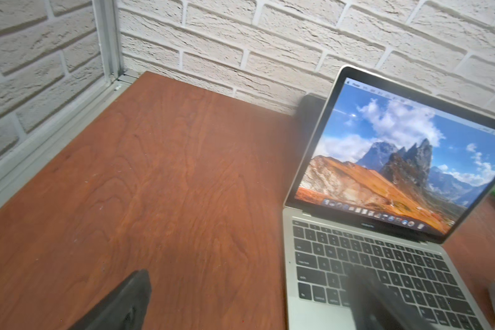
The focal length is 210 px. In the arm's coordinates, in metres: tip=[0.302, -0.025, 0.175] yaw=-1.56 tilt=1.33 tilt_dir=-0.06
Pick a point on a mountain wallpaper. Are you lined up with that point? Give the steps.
Mountain wallpaper: at (410, 157)
Where the gripper would land if lowered straight down: below the image
Error right in the image ~ 0.252 m
Error up in the image ~ 0.190 m
Image right, in the arm's axes = (cos(yaw), sin(yaw)) = (cos(-1.56), sin(-1.56)) = (0.011, -1.000)
Image up, in the arm's axes = (-sin(yaw), cos(yaw)) = (1.000, 0.011)
Move = error right * image right + error up * image up = 0.252 * (0.011, -1.000) + 0.190 * (1.000, 0.011) = (0.193, -0.250) m
Goal = tip + move = (0.302, -0.025) + (0.193, -0.250) = (0.495, -0.275) m
Distance to move = sqrt(0.193**2 + (-0.250)**2) = 0.316 m
Lined up (within 0.02 m)? 0.316 >= 0.02, so no
